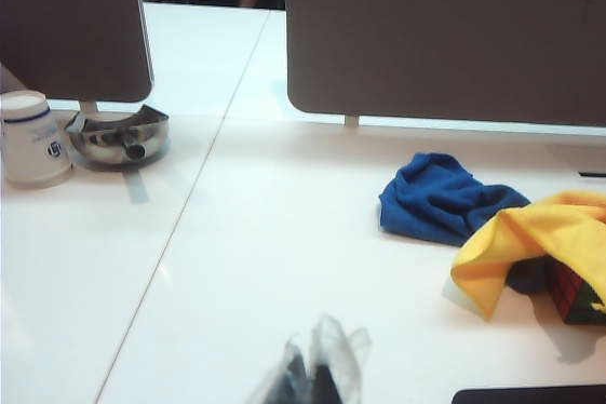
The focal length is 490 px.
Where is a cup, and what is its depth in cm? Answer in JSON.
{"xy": [29, 138], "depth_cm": 55.0}
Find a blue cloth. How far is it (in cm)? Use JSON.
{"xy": [436, 198], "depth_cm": 54.4}
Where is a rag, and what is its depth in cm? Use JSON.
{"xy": [573, 243], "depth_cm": 41.4}
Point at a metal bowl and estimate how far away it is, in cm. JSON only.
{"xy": [116, 134], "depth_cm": 59.4}
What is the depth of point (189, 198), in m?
0.58
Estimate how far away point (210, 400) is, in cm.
36.2
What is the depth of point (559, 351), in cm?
42.3
